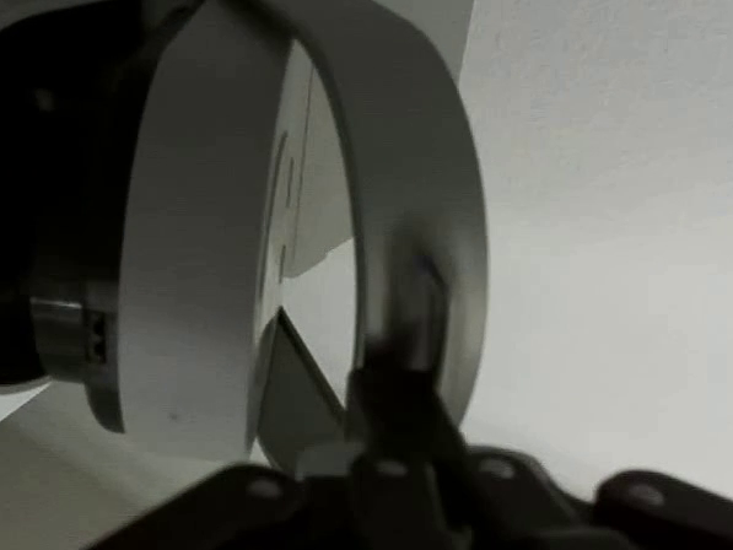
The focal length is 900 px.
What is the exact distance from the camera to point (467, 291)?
0.559 feet

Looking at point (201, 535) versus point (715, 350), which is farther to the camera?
point (715, 350)

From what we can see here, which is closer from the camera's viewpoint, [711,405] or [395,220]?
[395,220]

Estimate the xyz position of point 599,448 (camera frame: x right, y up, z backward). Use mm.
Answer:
(175, -133, -711)

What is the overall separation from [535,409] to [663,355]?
11.1 cm

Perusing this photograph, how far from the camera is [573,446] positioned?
72.0 centimetres

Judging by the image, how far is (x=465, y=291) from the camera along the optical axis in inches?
6.70

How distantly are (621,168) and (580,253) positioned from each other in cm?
6.7

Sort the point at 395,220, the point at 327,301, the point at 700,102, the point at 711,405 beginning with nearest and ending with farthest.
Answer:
the point at 395,220, the point at 700,102, the point at 711,405, the point at 327,301

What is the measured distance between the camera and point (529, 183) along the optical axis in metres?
0.640

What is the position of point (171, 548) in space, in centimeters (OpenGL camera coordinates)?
(-2.3, -3.2, -10.3)

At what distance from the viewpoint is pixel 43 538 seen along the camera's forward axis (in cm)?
102.5

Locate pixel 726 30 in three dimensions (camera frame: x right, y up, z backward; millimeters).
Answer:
(198, 136, -550)

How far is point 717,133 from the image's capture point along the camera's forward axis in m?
0.575

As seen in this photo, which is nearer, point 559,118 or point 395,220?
point 395,220

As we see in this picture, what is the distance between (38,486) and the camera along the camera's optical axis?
107.3 centimetres

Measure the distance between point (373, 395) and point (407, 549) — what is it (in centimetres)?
5.7

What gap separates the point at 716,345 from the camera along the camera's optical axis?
0.634m

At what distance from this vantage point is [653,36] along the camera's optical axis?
56.7cm

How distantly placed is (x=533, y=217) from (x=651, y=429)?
0.179 metres

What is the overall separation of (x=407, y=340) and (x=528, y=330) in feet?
1.769

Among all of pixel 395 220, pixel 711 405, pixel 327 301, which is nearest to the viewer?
pixel 395 220

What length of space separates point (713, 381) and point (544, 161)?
188mm
